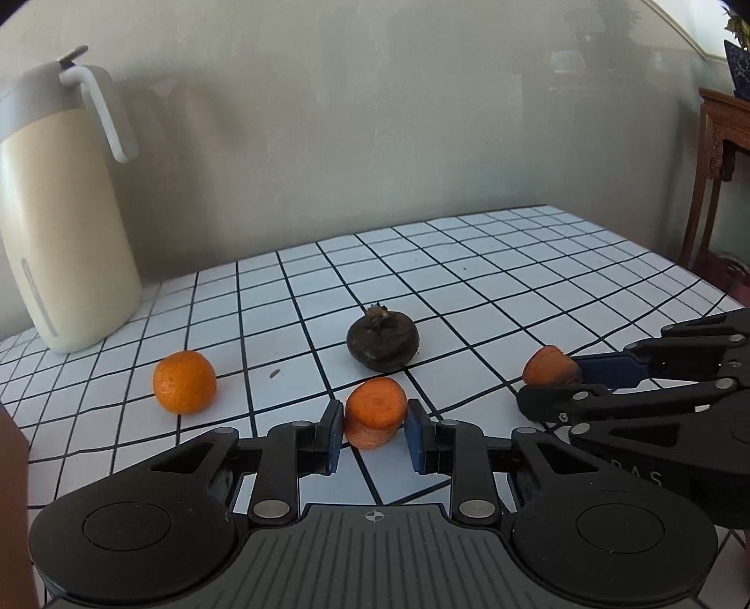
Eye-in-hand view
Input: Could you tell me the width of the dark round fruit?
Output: approx. 40 mm
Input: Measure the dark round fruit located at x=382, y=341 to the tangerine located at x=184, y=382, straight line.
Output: approx. 116 mm
